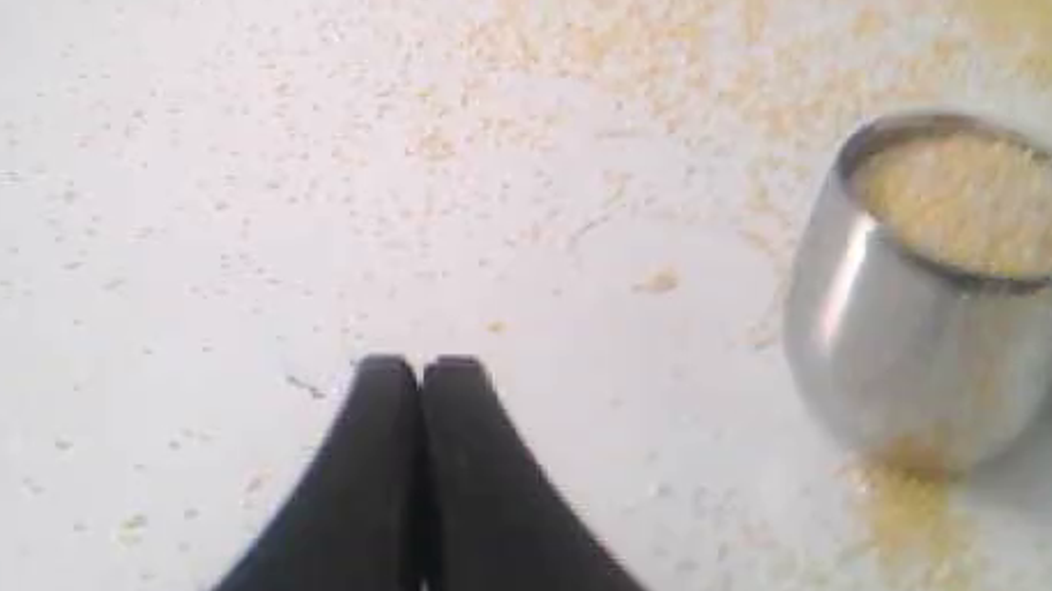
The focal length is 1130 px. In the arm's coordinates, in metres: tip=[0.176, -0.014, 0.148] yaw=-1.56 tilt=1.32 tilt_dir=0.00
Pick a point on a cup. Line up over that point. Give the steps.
Cup: at (940, 302)
Where the gripper would land: below the picture
Gap right in the picture ≈ 0.133 m
Gap up in the picture ≈ 0.127 m
Picture right, in the arm's axes = (cos(yaw), sin(yaw)) = (cos(-1.56), sin(-1.56)) = (0.011, -1.000)
Picture up, in the arm's axes = (-sin(yaw), cos(yaw)) = (1.000, 0.011)
Move = gap right × picture right + gap up × picture up = 0.133 × (0.011, -1.000) + 0.127 × (1.000, 0.011) = (0.128, -0.132) m
New position = tip + move = (0.176, -0.014) + (0.128, -0.132) = (0.304, -0.146) m
Length of the move = √(0.128² + (-0.132)²) = 0.184 m
Lined up to begin with (within 0.02 m)? 0.184 ≥ 0.02, so no
